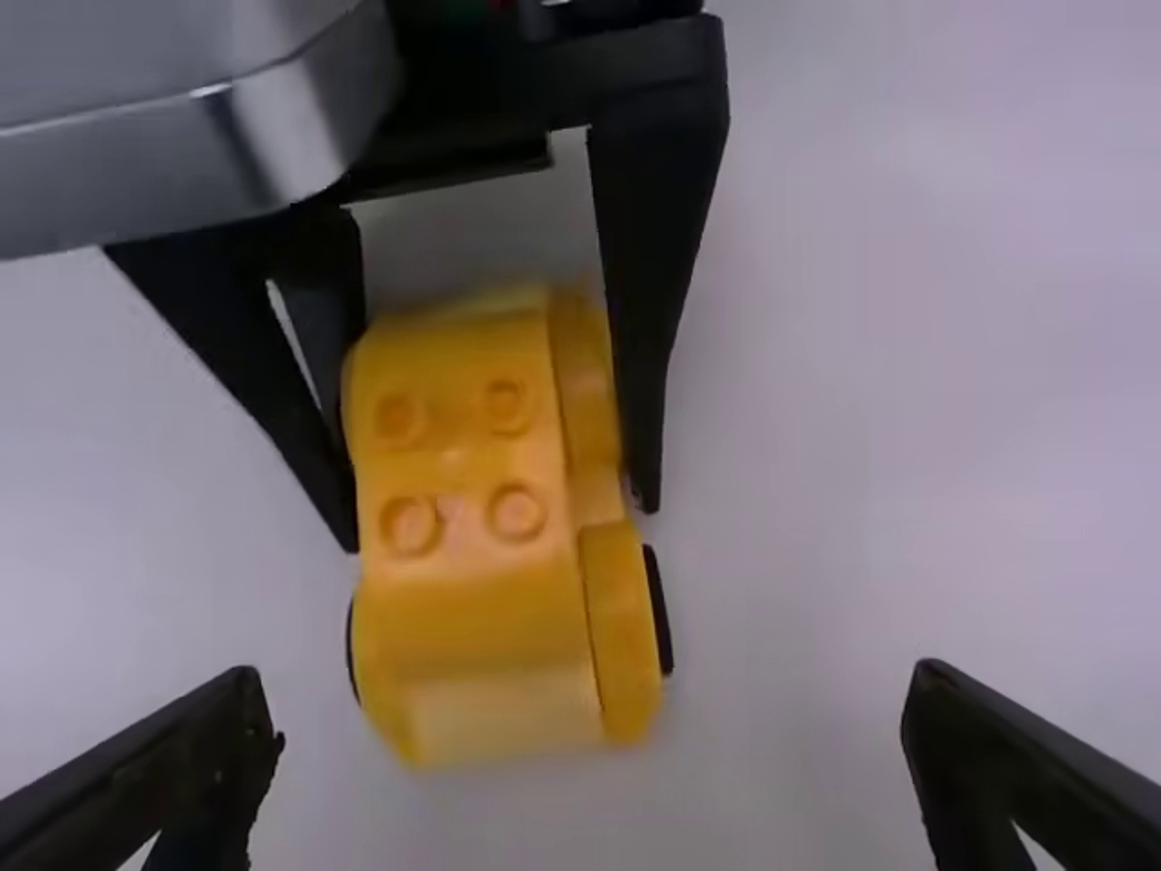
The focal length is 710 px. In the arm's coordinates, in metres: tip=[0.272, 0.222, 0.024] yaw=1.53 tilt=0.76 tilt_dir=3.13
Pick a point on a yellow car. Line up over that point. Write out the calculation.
Yellow car: at (485, 599)
Spot straight below the gripper: (593, 697)
Offset right in the image ≈ -0.017 m
Offset up in the image ≈ 0.014 m
Image right, in the arm's axes = (cos(yaw), sin(yaw)) = (cos(1.53), sin(1.53)) = (0.041, 0.999)
Image up, in the arm's axes = (-sin(yaw), cos(yaw)) = (-0.999, 0.041)
Move = offset right * image right + offset up * image up = -0.017 * (0.041, 0.999) + 0.014 * (-0.999, 0.041) = (-0.015, -0.016) m
Goal = tip + move = (0.272, 0.222) + (-0.015, -0.016) = (0.257, 0.206) m
Length of the move = sqrt((-0.015)^2 + (-0.016)^2) = 0.022 m
Lined up before moving (within 0.02 m)? 0.022 >= 0.02, so no
